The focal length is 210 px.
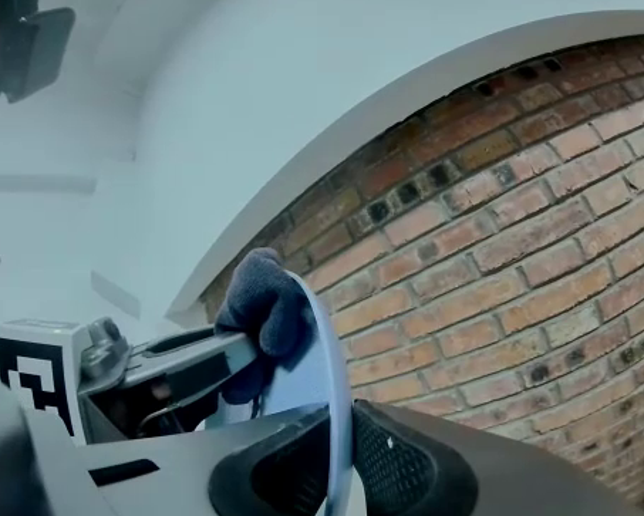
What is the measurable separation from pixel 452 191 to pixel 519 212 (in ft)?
0.406

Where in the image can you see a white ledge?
(484, 70)

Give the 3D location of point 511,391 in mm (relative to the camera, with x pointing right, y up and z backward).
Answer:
(346, -232, -257)

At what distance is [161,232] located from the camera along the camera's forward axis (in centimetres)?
57.2

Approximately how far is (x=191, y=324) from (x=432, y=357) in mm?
816

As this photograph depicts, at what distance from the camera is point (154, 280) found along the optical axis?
632 mm

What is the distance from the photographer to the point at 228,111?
0.419 m

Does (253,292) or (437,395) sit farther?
(437,395)

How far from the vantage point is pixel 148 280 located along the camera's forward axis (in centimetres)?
65.3

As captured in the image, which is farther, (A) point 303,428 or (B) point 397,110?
(B) point 397,110

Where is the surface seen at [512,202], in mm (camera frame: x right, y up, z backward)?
(320, 110, -292)

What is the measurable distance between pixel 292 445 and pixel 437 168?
44.8 cm

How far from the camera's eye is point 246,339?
15.1cm

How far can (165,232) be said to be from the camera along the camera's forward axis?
0.558 metres

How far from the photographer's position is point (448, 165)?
0.355 m

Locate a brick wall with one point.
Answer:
(569, 219)

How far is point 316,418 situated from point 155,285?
78.3 centimetres

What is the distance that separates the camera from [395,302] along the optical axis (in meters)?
0.398
